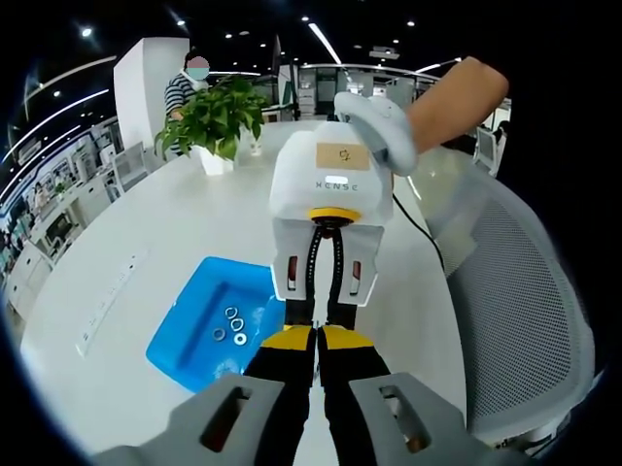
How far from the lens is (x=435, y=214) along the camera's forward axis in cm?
39.3

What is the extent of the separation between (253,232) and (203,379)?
0.274 metres

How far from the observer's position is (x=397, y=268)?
0.980 ft

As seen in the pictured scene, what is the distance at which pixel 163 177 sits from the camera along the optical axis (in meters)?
0.718

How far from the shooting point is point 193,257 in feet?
1.072

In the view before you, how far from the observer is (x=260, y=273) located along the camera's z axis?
242mm

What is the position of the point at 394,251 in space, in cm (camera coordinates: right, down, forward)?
(13.2, 3.1, 32.7)

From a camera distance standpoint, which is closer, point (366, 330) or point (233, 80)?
point (366, 330)

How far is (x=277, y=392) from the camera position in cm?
4.9

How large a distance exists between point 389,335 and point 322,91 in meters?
6.535

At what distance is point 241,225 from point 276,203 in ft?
1.047

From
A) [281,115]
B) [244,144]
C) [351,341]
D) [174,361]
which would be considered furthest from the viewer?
[281,115]

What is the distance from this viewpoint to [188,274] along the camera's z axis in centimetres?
29.6

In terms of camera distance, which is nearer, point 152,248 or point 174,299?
point 174,299

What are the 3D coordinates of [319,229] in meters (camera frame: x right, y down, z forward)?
(0.003, -0.003, 0.154)

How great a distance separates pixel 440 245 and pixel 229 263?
0.385 m

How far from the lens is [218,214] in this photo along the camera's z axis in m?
0.438
